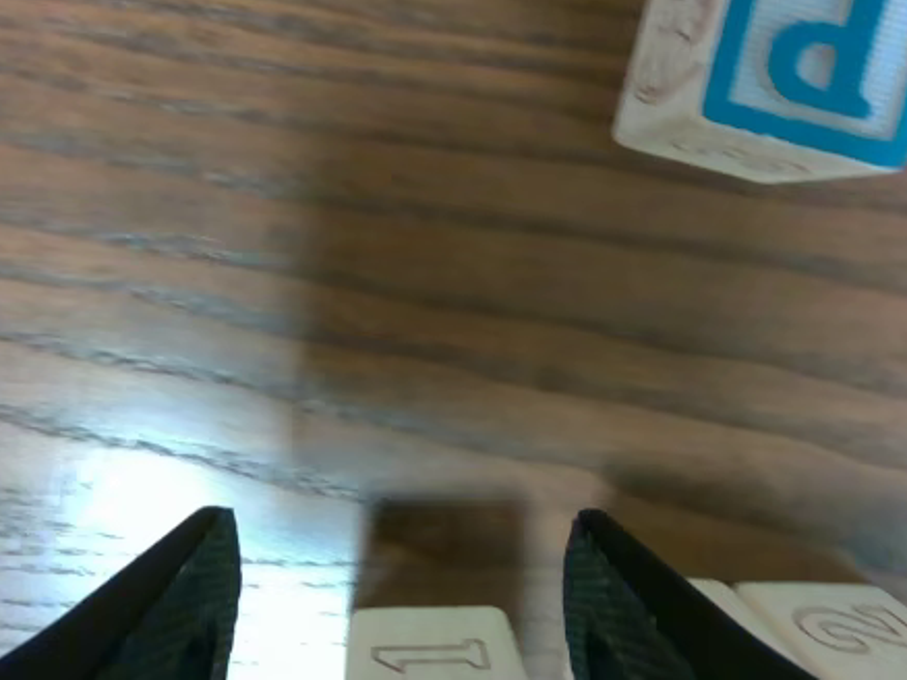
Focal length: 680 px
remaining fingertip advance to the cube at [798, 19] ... 0.02 m
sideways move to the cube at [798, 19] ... 0.05 m to the right
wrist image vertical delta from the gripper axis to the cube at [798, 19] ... 0.07 m up
